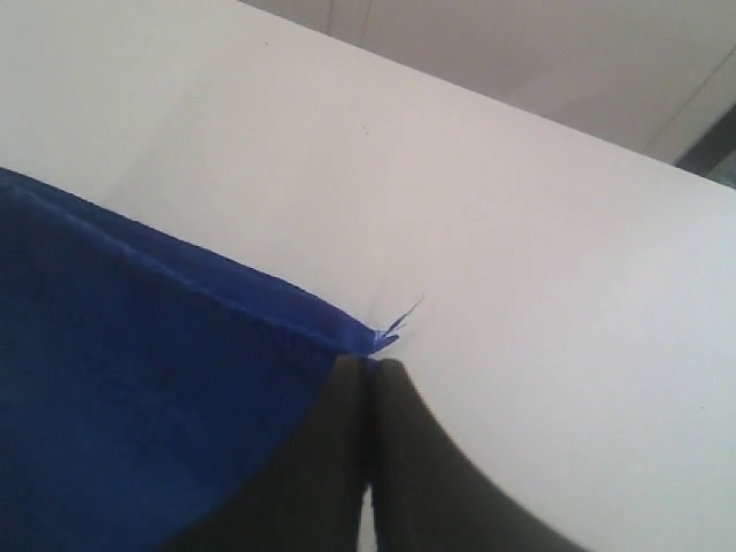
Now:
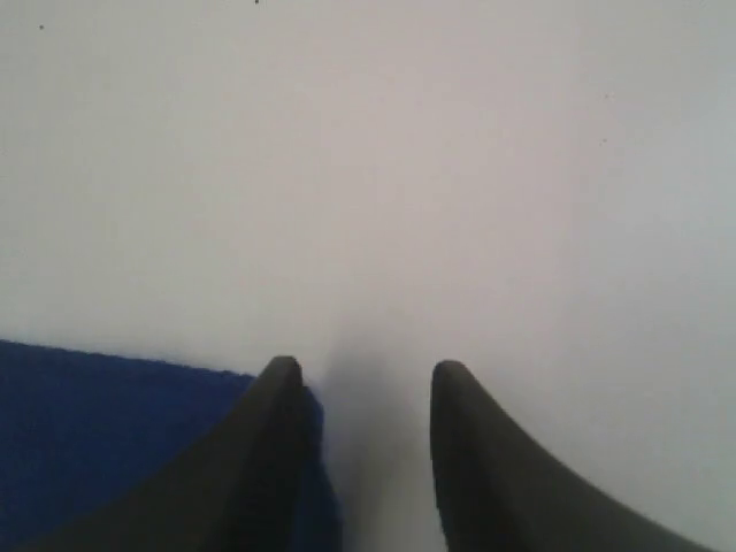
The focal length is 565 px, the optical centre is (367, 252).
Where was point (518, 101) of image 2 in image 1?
[453, 194]
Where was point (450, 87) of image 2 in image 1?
[429, 184]
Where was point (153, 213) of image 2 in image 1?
[319, 199]
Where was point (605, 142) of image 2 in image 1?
[481, 214]
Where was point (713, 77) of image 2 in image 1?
[524, 203]
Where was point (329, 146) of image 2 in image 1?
[383, 192]
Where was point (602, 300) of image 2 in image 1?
[468, 261]
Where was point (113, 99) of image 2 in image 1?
[308, 159]
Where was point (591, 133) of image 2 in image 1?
[476, 210]
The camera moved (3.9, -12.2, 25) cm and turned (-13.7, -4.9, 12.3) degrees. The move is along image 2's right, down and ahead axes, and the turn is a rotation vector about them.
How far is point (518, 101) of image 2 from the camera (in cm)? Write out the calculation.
In image 1: (453, 194)
Lens distortion: small
Corrected for the turn = (453, 194) rotated by (13.7, 4.9, -12.3) degrees = (479, 26)
Shift in y = 26 - 101 = -75 px
Pixels from centre = 26 - 252 = -226 px
Depth = (focal length * move down - pixels from centre * move ahead) / shift = (565 * (-12.2) - (-226) * 25) / (-75) = (-6893 - (-5650)) / (-75) = -1243 / (-75) = 16.6 cm
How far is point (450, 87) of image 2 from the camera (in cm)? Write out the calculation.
In image 1: (429, 184)
Lens distortion: small
Corrected for the turn = (429, 184) rotated by (13.7, 4.9, -12.3) degrees = (451, 21)
Shift in y = 21 - 87 = -66 px
Pixels from centre = 21 - 252 = -231 px
Depth = (focal length * move down - pixels from centre * move ahead) / shift = (565 * (-12.2) - (-231) * 25) / (-66) = (-6893 - (-5775)) / (-66) = -1118 / (-66) = 16.9 cm
